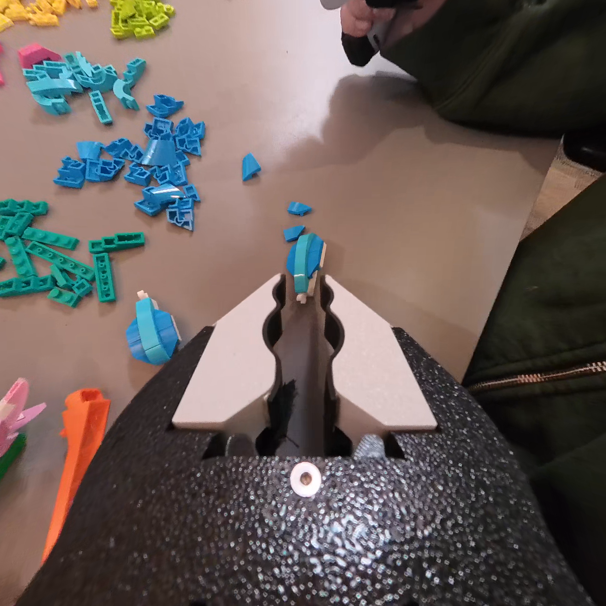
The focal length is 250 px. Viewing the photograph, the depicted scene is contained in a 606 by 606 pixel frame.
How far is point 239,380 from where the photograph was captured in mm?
74

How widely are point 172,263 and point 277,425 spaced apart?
0.121m

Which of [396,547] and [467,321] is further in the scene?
[467,321]

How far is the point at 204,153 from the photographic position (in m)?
0.194

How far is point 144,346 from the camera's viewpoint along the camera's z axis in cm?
13.3

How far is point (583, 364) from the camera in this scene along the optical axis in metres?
0.144

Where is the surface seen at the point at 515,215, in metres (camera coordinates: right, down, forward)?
(0.161, -0.066, 0.193)

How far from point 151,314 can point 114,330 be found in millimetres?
31

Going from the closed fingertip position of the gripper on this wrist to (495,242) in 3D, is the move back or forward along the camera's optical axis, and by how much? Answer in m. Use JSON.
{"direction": "forward", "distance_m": 0.033}

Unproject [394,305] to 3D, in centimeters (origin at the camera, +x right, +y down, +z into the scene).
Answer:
(6.0, 0.2, 16.6)

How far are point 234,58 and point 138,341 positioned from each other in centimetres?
25.7

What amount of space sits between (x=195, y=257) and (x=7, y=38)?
0.273m

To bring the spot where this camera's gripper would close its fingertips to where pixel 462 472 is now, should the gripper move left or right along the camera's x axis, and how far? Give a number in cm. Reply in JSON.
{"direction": "right", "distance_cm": 3.4}

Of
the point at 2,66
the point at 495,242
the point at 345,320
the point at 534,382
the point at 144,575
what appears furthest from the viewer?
the point at 2,66

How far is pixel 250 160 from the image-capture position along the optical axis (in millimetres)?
187

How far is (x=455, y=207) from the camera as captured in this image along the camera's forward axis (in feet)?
0.631

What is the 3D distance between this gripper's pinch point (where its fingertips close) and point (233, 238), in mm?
60

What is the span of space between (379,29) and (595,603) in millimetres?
356

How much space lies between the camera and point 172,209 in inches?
6.70

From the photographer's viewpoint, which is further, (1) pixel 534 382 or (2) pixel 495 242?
(2) pixel 495 242

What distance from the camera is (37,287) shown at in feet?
0.498

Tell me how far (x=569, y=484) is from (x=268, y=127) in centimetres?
29.3

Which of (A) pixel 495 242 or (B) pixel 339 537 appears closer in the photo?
(B) pixel 339 537

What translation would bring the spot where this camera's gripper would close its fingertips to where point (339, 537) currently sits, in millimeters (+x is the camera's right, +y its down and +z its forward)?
(6, 54, -110)

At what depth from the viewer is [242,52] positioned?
0.231 meters

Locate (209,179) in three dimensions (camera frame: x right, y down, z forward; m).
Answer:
(-0.069, -0.091, 0.187)

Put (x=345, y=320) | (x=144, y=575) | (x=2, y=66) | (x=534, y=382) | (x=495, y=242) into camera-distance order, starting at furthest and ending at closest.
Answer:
(x=2, y=66) → (x=495, y=242) → (x=534, y=382) → (x=345, y=320) → (x=144, y=575)
